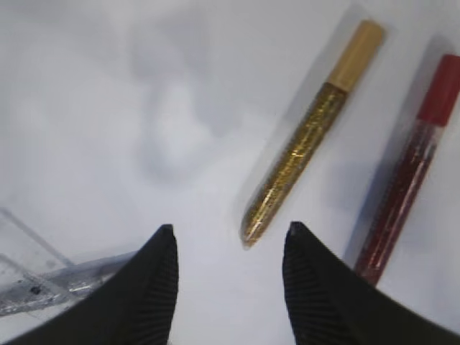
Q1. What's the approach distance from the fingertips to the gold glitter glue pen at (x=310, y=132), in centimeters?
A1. The gold glitter glue pen at (x=310, y=132) is 6.2 centimeters ahead.

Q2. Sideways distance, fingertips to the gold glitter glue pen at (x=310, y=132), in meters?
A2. For the gold glitter glue pen at (x=310, y=132): 0.042 meters to the right.

